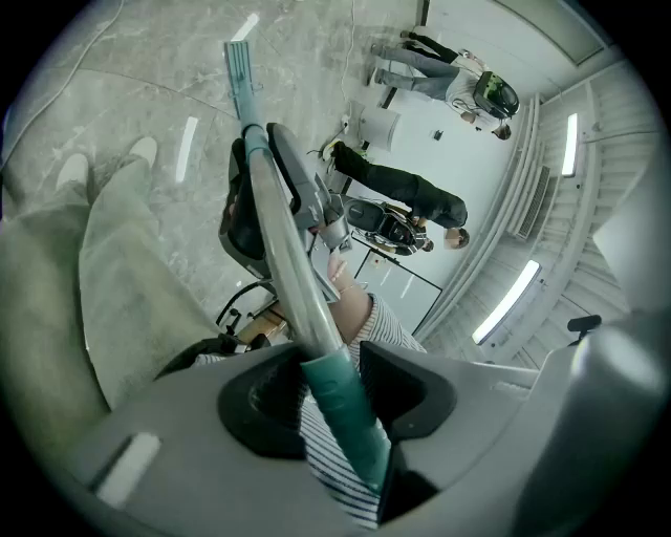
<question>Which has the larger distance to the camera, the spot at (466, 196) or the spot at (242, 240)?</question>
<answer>the spot at (466, 196)</answer>
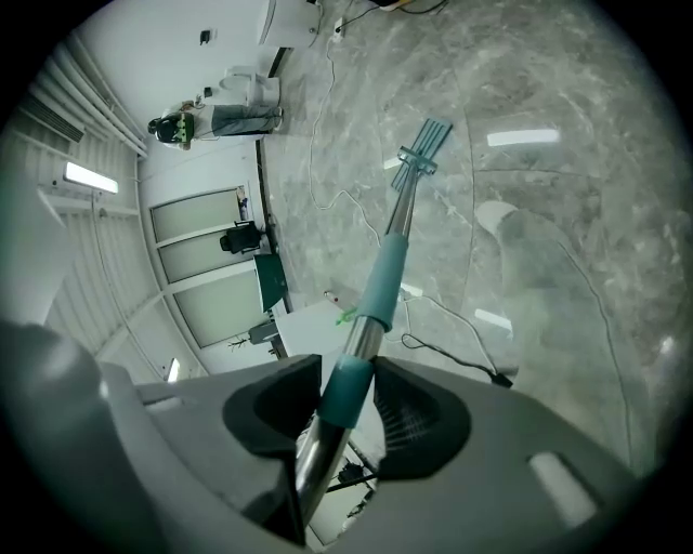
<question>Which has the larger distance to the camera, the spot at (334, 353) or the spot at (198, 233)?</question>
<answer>the spot at (198, 233)</answer>
